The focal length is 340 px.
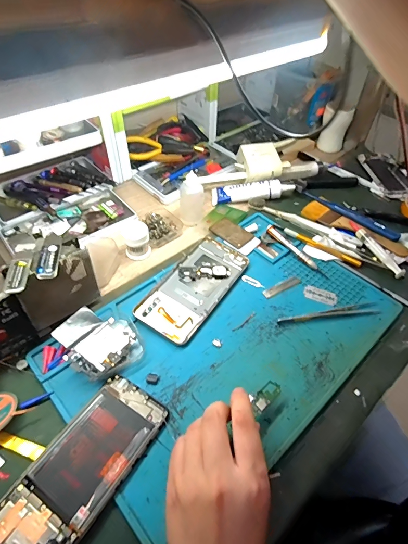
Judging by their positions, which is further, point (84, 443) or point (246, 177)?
point (246, 177)

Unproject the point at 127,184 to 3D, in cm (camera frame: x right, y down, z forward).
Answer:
(-13.4, -15.5, 59.7)

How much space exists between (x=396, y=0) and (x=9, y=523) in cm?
44.5

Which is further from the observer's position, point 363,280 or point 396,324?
point 363,280

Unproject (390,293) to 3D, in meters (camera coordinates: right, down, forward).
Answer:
(0.244, 0.028, 0.434)

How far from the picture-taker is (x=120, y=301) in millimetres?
413

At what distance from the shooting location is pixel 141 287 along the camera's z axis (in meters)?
0.429

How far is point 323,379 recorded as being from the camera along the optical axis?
35.2 centimetres

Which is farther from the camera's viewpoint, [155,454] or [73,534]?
[155,454]

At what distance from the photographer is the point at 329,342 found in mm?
382

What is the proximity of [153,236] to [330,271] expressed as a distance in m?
0.255

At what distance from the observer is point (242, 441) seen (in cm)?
24.6

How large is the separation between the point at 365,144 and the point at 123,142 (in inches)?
18.99

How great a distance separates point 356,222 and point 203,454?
41.7 cm

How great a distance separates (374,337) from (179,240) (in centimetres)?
29.0

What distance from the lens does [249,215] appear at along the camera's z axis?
1.775 feet

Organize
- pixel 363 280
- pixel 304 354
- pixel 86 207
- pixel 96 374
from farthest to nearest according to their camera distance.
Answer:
pixel 86 207, pixel 363 280, pixel 304 354, pixel 96 374

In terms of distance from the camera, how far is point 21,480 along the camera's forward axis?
28.3 centimetres

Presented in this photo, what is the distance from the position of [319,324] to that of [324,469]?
15.5 centimetres

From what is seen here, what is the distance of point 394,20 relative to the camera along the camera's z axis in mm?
203

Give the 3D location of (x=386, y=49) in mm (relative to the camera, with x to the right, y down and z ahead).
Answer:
(120, -146, 219)

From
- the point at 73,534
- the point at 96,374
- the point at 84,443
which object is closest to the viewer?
the point at 73,534

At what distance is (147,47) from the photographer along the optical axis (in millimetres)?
286
